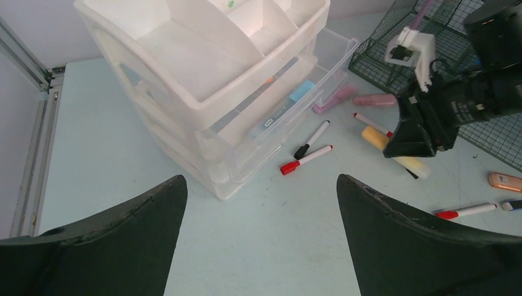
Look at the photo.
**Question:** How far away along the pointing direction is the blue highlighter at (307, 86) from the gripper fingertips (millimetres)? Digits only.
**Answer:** 200

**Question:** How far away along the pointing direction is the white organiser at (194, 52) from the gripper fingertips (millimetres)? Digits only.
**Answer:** 199

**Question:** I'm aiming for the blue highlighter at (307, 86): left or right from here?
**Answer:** right

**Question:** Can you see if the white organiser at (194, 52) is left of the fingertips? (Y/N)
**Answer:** Y.

